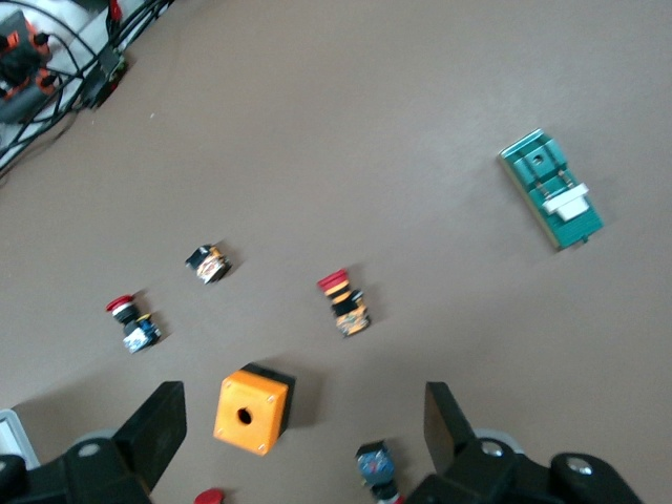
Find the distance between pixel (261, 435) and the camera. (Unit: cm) 48.1 cm
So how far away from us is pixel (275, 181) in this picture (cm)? 52.3 cm
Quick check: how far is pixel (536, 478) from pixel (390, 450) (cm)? 44.5 cm
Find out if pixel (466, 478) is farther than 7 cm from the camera yes
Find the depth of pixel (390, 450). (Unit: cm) 50.5 cm
